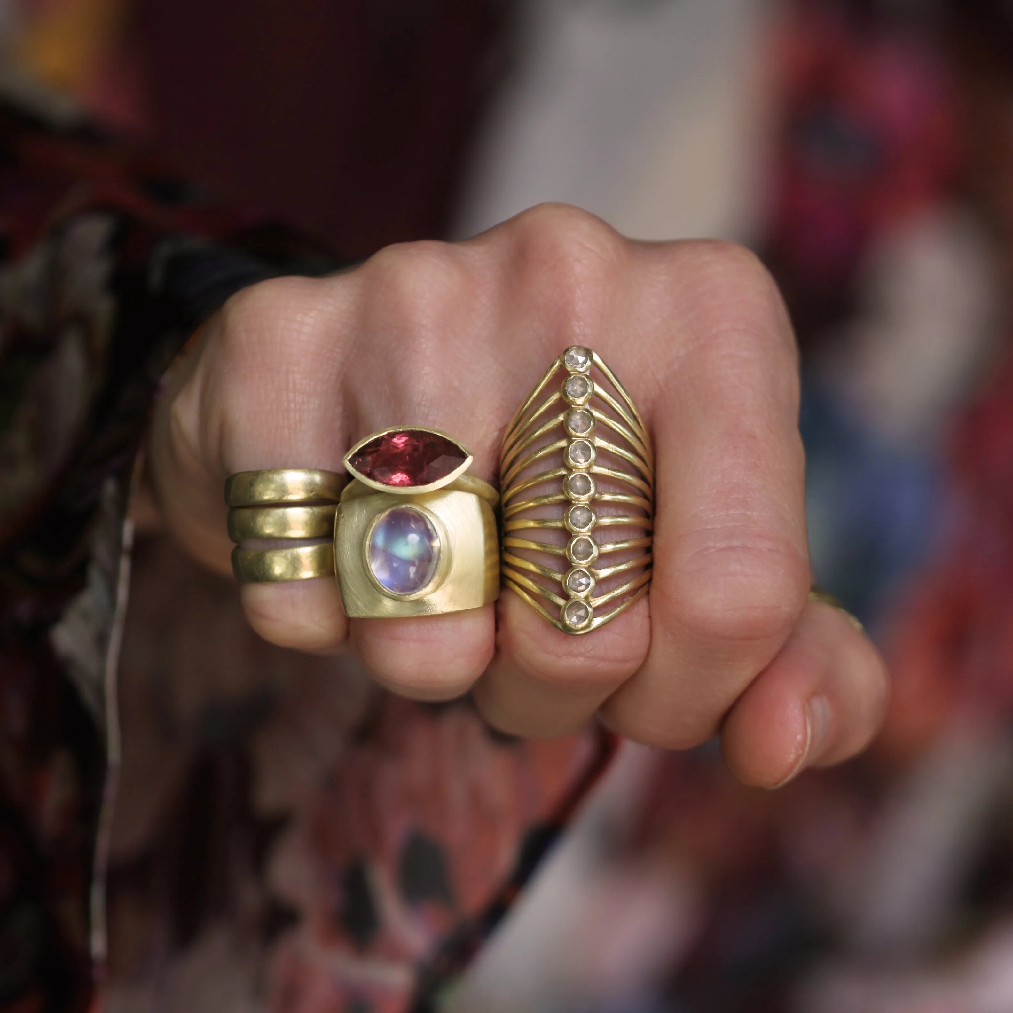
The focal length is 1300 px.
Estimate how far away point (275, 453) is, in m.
0.183
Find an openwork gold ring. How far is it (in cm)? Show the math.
Position in the image: (577, 496)
Endpoints: (577, 347), (577, 634)
Span in pixels = 634 − 347 = 287 px
True span ≈ 3.9 cm
Distance = focal length × true span ÷ span in pixels = 1300 × 3.9 ÷ 287 = 17.7 cm
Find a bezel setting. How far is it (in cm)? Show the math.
Position in the image: (408, 487)
Endpoints: (342, 463), (473, 460)
Span in pixels = √((473 − 342)² + (463 − 460)²) = 131 px
True span ≈ 1.7 cm
Distance = focal length × true span ÷ span in pixels = 1300 × 1.7 ÷ 131 = 16.9 cm
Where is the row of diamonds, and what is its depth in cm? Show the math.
Position in the image: (579, 489)
Endpoints: (577, 345), (579, 629)
Span in pixels = √((579 − 577)² + (629 − 345)²) = 284 px
True span ≈ 3.8 cm
Distance = focal length × true span ÷ span in pixels = 1300 × 3.8 ÷ 284 = 17.4 cm
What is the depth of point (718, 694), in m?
0.184
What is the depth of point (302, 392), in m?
0.184
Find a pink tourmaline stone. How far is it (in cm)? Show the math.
Position in the image: (408, 458)
Endpoints: (349, 462), (467, 455)
Span in pixels = √((467 − 349)² + (462 − 455)²) = 118 px
True span ≈ 1.6 cm
Distance = focal length × true span ÷ span in pixels = 1300 × 1.6 ÷ 118 = 17.6 cm
